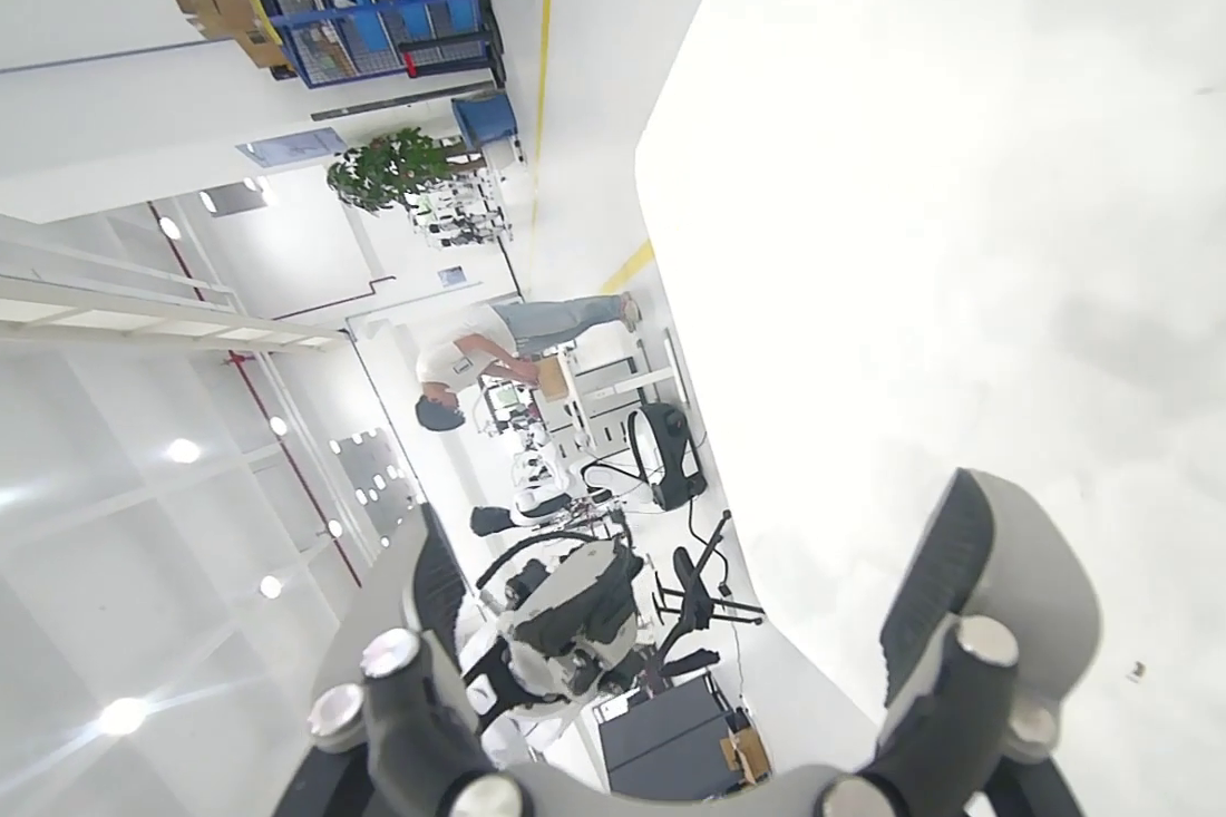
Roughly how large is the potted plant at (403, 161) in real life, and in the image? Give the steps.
Actual span: about 109.5 cm
Opposite edges: (338, 195), (440, 143)
Span in pixels = sqrt((440 - 338)^2 + (195 - 143)^2) = 114 px
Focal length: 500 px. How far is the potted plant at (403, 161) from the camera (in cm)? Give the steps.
Distance = focal length * actual span / span in pixels = 500 * 109.5 / 114 = 480.3 cm
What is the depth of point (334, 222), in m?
5.426
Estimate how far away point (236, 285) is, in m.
5.419
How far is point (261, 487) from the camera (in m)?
5.279
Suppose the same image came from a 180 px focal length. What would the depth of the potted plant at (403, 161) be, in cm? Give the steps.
Distance = focal length * actual span / span in pixels = 180 * 109.5 / 114 = 172.9 cm
